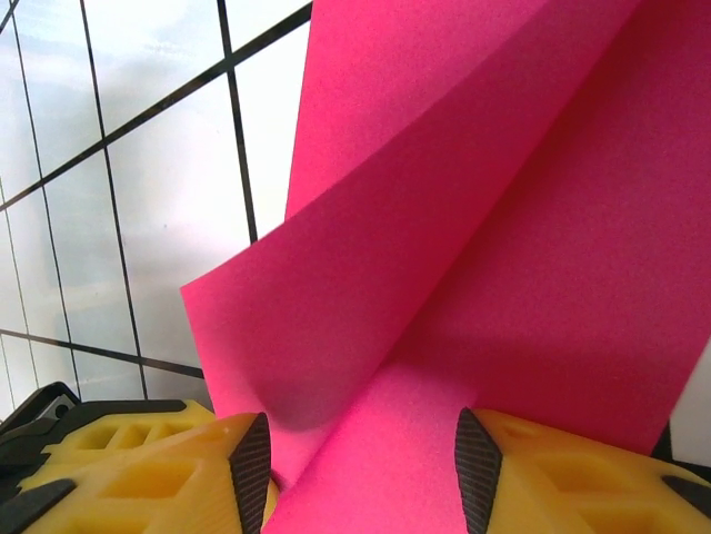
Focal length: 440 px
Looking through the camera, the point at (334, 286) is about 3.6 inches away.
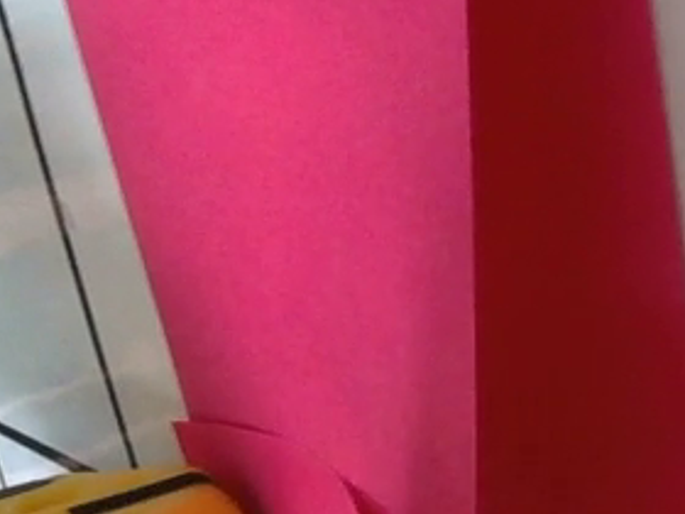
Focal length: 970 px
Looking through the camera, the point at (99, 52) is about 5.4 inches away.
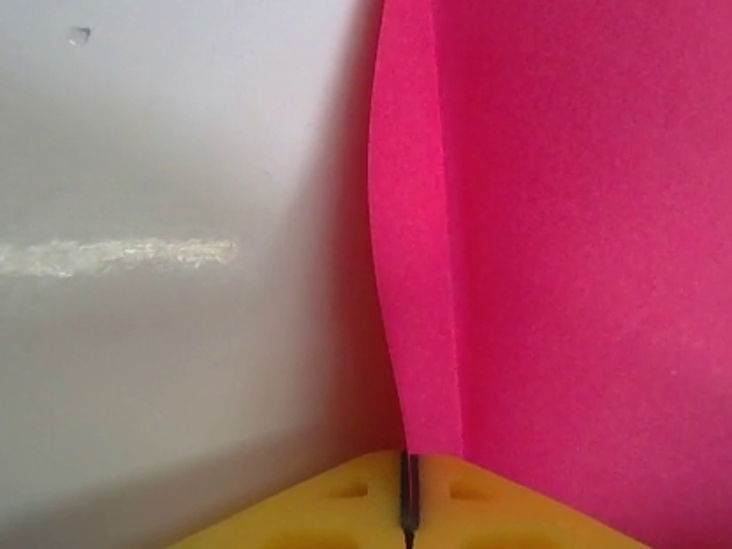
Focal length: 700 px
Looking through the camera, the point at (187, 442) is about 3.1 inches away.
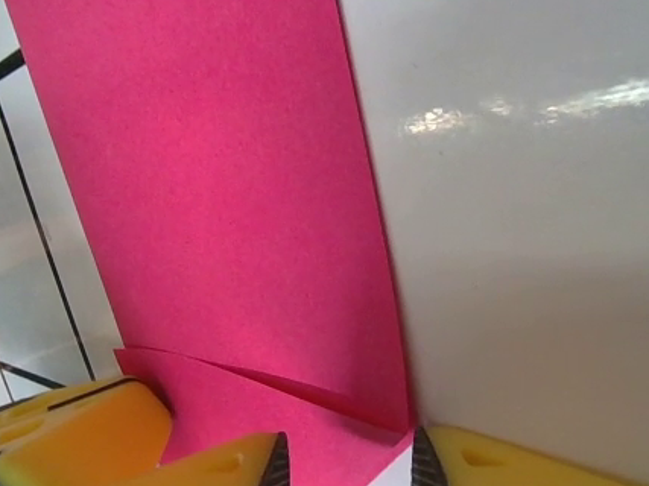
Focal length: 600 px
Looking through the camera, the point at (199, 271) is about 4.8 inches away.
